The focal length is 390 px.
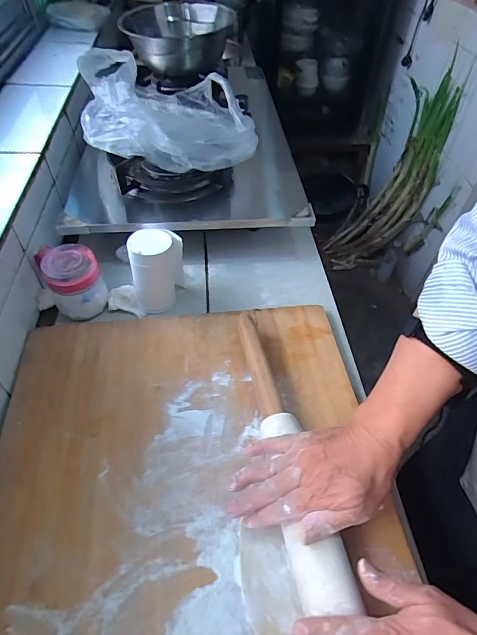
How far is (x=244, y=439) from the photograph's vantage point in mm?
492

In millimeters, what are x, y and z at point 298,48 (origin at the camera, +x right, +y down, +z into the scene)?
(264, -1190, 1707)

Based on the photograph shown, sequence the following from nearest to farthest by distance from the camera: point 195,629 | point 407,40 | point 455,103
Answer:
point 195,629, point 455,103, point 407,40

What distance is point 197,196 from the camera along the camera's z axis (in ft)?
2.29

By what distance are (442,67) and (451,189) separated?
1.423 feet

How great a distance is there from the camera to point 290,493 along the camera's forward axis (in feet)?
1.29

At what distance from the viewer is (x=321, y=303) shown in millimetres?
670

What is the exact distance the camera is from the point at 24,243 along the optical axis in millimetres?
593

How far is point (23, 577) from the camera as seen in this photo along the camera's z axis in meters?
0.40

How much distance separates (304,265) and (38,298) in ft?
1.53

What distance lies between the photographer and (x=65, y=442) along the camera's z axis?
48.3 centimetres

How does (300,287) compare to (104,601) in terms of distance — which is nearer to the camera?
(104,601)

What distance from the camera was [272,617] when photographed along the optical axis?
37.3cm

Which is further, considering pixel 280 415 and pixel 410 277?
pixel 410 277

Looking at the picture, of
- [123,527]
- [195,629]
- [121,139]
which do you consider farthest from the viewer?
[121,139]

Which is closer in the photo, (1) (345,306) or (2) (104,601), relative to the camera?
(2) (104,601)

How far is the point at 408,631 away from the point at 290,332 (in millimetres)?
377

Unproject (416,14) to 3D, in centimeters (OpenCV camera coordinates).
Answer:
(69.3, -118.0, 150.4)

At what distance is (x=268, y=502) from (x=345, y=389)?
8.38 inches

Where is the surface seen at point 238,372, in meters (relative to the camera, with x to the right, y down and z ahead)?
(0.000, 0.079, 0.556)

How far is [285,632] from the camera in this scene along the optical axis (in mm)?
366

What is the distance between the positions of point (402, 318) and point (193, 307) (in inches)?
50.00

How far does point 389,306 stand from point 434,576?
4.369 ft
